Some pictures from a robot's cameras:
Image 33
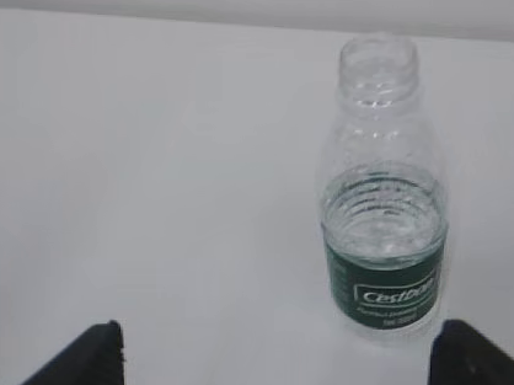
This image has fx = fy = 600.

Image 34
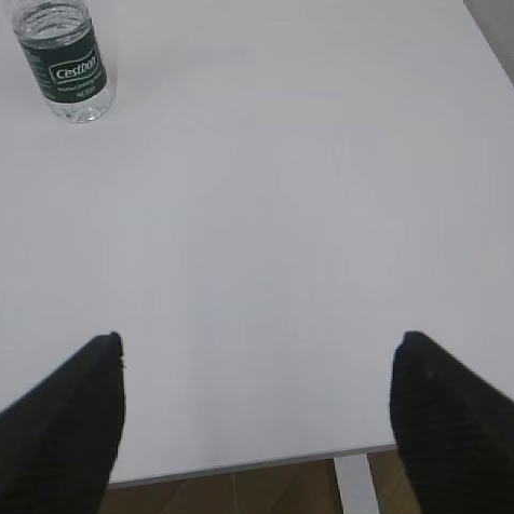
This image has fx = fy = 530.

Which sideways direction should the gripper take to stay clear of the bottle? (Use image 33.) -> Left
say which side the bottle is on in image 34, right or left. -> Left
